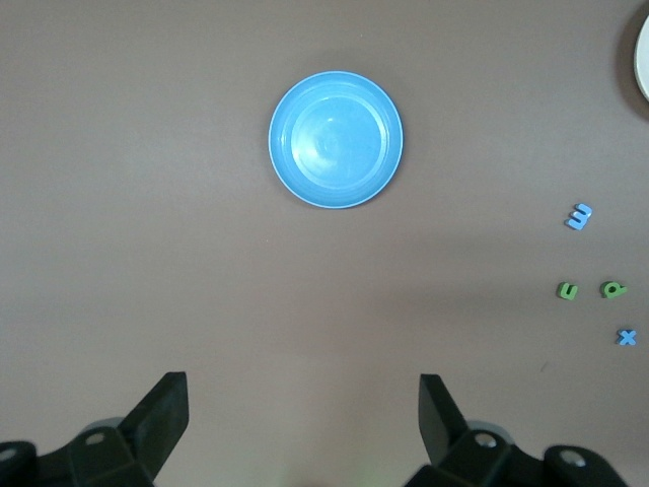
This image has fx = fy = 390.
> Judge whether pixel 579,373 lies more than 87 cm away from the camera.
No.
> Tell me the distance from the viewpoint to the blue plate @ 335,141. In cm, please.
I'd estimate 60 cm.
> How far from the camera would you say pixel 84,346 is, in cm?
Close to 67 cm.
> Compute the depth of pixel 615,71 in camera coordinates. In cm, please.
58 cm from the camera.
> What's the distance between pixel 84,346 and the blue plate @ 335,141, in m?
My estimate is 0.55 m.
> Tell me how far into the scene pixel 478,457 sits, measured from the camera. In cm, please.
It's about 10 cm away.
